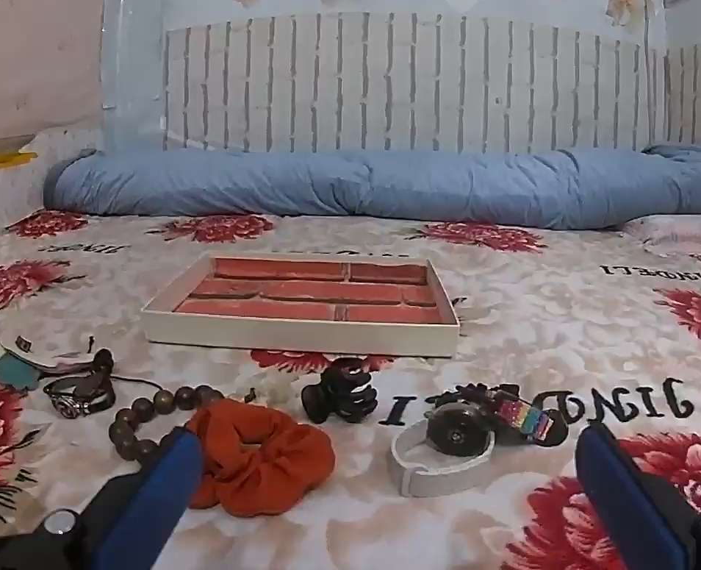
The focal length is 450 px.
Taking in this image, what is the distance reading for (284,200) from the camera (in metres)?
1.110

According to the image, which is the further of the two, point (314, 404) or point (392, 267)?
point (392, 267)

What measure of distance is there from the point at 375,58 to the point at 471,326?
118.3 centimetres

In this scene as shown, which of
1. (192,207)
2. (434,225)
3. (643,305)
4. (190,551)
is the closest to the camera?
(190,551)

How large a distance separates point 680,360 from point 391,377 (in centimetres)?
32.2

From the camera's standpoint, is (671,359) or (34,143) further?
(34,143)

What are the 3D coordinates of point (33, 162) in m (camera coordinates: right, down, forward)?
(-0.990, -0.377, 1.114)

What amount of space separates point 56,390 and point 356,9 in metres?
1.444

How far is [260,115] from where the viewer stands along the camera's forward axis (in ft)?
4.854

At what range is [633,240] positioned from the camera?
929mm

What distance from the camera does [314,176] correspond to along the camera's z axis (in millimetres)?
1103

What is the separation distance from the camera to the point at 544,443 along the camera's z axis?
11.49 inches

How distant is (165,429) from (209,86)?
1.454 metres

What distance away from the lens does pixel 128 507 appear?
71mm

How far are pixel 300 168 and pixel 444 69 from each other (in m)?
0.647

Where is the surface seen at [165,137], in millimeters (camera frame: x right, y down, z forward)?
(-697, -546, 1532)

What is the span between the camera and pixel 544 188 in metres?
1.023

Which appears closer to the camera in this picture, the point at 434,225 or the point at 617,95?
the point at 434,225

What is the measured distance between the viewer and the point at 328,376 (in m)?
0.336

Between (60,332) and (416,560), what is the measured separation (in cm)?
46.9

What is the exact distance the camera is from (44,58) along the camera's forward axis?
1.063 meters

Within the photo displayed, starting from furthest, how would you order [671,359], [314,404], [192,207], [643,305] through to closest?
[192,207] > [643,305] > [671,359] > [314,404]

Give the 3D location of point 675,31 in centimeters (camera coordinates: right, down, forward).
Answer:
(113.9, -92.8, 111.8)
